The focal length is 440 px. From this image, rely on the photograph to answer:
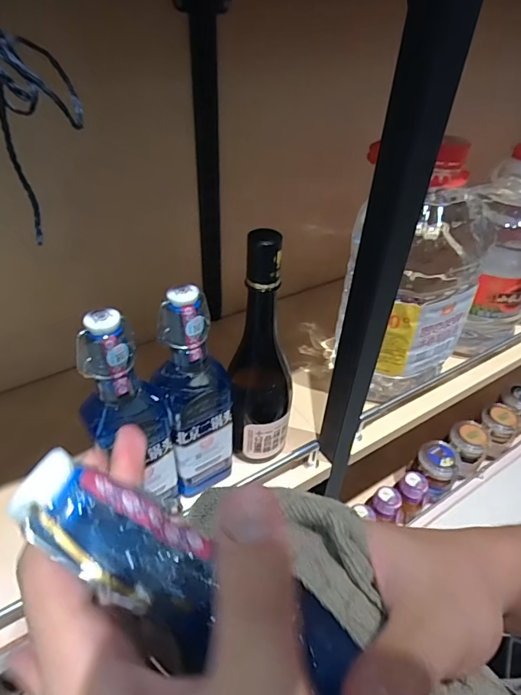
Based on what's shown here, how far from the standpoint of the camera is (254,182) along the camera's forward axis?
0.720m

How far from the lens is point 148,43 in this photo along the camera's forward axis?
0.503 m

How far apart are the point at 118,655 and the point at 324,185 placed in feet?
2.263

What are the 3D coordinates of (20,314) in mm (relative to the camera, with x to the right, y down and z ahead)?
(-369, -51, 670)

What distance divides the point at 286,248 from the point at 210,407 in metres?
0.447

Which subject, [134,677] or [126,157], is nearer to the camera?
[134,677]

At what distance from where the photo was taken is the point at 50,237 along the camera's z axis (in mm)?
632

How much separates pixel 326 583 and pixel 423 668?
0.039m

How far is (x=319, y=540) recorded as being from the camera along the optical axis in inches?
7.26

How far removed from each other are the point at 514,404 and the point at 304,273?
30.44 inches

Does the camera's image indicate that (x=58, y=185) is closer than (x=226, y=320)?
Yes

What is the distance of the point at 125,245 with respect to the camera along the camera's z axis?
26.17 inches

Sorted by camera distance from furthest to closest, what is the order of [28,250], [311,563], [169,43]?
[28,250]
[169,43]
[311,563]

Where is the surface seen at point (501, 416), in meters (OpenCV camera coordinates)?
(0.621, 0.179, 1.125)

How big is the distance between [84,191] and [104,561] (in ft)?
1.890

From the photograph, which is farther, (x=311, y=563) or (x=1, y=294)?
(x=1, y=294)

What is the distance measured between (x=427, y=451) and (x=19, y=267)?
925mm

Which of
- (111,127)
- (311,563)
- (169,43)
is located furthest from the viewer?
(111,127)

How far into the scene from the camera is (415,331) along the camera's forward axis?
0.509 meters

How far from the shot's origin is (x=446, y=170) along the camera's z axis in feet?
1.462

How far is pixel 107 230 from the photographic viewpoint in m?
0.646

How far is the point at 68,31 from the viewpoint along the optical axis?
51.7 cm

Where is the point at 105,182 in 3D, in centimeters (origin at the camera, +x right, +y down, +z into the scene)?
(-21.2, -22.6, 59.8)
